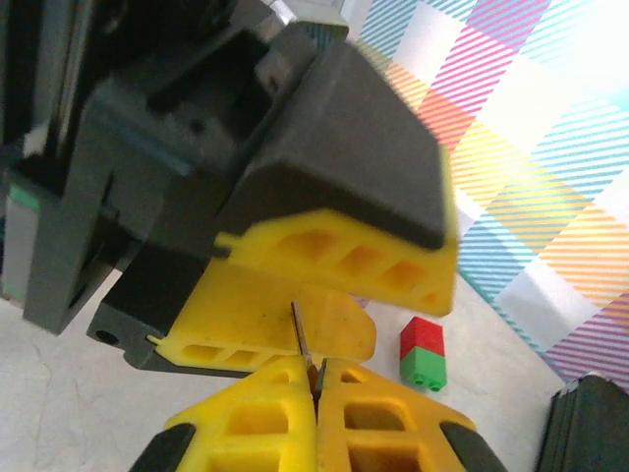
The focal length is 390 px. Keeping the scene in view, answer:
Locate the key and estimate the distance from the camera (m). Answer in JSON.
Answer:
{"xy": [302, 339], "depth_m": 0.103}

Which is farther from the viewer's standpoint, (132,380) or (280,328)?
(132,380)

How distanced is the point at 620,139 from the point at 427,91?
9.91 inches

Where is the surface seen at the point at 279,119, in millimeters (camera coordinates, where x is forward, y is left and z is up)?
(65, 5, 20)

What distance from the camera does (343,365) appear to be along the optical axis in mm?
86

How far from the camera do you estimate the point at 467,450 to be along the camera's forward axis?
5.5 centimetres

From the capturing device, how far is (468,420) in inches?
2.53

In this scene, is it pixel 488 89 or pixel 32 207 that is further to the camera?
pixel 488 89

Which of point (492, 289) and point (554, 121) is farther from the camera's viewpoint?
point (492, 289)

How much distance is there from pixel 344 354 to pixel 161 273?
0.188 ft

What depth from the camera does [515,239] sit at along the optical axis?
496mm

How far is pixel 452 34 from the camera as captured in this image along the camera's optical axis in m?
0.525

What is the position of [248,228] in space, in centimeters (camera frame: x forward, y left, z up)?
(5.6, 0.9, 0.1)

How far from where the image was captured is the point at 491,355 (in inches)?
17.15

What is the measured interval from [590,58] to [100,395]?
1.837 ft

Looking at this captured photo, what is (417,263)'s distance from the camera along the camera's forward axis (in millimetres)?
69

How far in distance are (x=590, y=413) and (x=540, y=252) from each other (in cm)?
20.3

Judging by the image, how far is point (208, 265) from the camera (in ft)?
0.338
